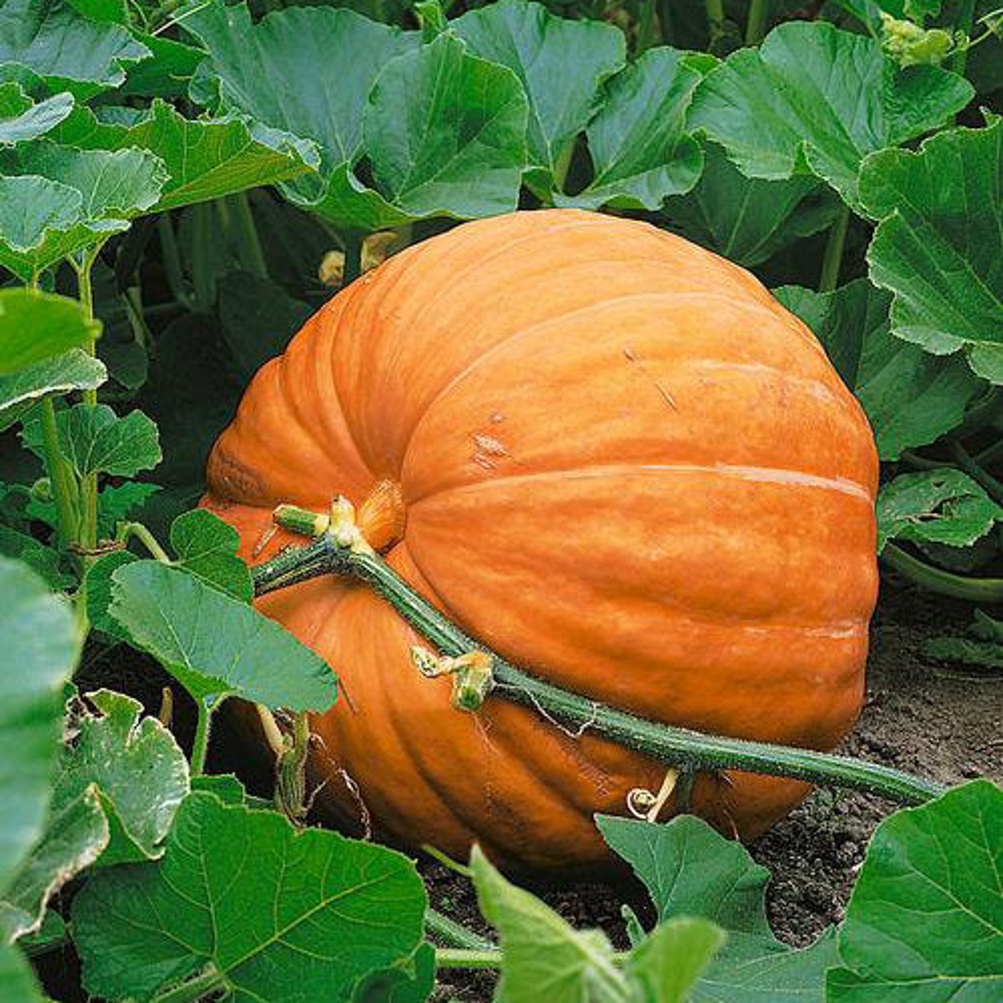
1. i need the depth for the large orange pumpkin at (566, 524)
About 212.2 centimetres
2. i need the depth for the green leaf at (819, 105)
About 265.0 centimetres
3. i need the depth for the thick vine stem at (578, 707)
About 212.2 centimetres
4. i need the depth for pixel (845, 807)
About 241.5 centimetres
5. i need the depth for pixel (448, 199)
About 248.4 centimetres
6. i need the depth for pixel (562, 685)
About 213.5 centimetres
